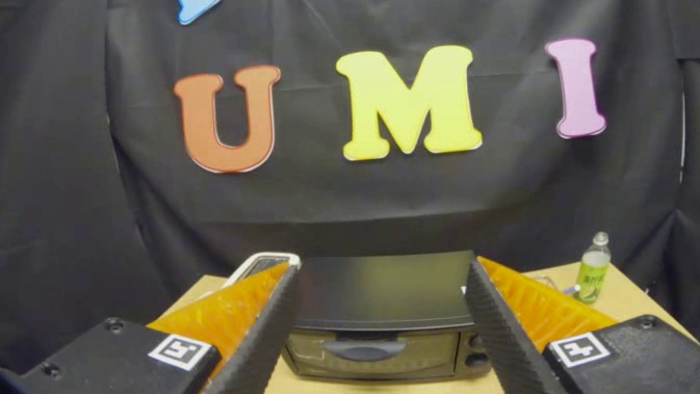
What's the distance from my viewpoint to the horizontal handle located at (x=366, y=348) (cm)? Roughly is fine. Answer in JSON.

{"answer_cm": 46}

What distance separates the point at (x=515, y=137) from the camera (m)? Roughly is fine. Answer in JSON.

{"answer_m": 0.81}

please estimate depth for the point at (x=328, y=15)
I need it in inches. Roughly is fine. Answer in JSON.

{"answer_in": 31}

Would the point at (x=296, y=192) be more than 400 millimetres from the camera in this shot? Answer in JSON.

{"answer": true}

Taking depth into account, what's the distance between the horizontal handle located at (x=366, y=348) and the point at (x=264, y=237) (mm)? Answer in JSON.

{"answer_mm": 558}

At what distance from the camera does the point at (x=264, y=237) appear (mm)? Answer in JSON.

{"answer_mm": 938}

